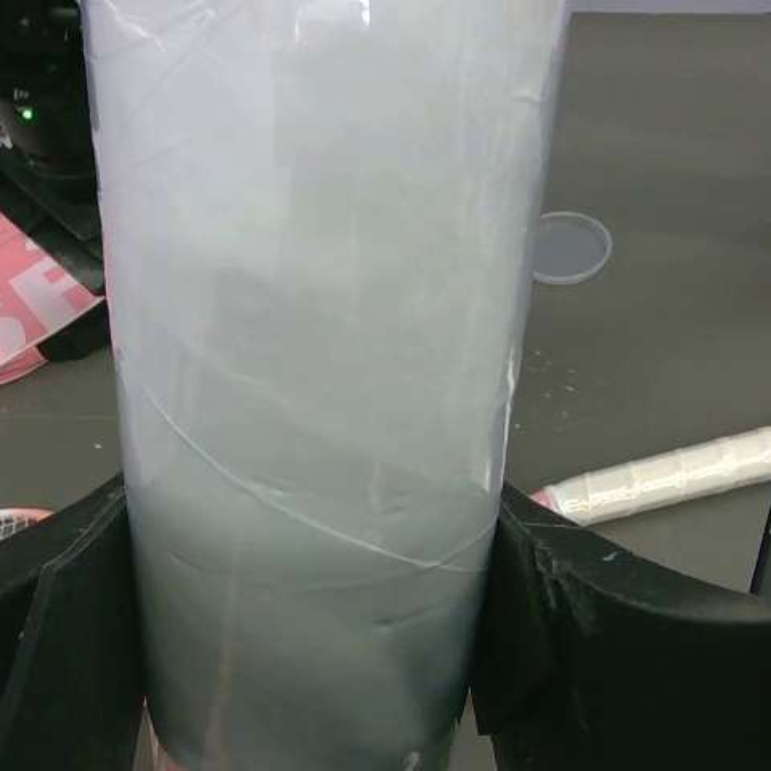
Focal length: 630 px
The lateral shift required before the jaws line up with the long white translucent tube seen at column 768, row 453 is 234 millimeters to the right.
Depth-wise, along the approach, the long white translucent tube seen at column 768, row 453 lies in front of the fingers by 98 millimeters.
